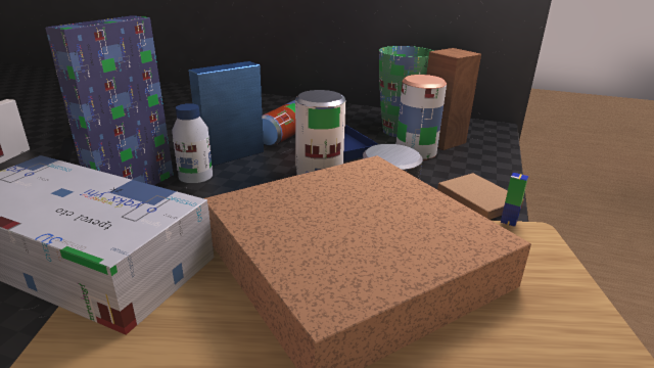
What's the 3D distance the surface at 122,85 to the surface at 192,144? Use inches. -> 4.5
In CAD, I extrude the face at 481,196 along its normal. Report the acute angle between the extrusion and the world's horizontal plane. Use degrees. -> 90
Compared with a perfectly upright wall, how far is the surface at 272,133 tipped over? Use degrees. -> 0
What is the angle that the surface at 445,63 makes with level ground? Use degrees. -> 90
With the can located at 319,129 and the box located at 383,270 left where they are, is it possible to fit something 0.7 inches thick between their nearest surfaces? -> yes
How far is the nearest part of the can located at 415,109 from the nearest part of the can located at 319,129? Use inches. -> 4.7
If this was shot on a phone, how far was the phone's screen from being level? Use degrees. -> 63
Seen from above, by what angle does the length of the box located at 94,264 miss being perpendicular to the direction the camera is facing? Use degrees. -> 24
